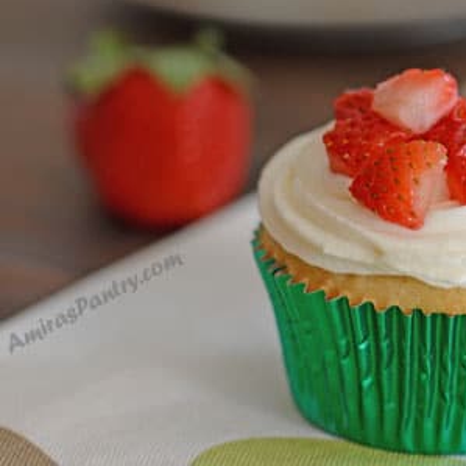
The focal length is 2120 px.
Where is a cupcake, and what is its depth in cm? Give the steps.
Pixel: (435, 267)
Opposite edges: (432, 451), (441, 74)
Span in the image = √((441 − 432)² + (451 − 74)²) = 377 px
True span ≈ 7.4 cm
Distance from the camera = focal length × true span / span in the image = 2120 × 7.4 / 377 = 41.6 cm
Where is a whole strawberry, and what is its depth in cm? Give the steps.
Pixel: (162, 128)
Opposite edges: (112, 33), (206, 212)
Span in the image = √((206 − 112)² + (212 − 33)²) = 202 px
True span ≈ 4.8 cm
Distance from the camera = focal length × true span / span in the image = 2120 × 4.8 / 202 = 50.4 cm
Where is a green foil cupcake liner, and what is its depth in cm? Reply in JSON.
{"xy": [430, 367], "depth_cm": 41.5}
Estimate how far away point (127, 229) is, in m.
0.50
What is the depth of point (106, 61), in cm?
49.8
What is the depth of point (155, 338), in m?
0.45
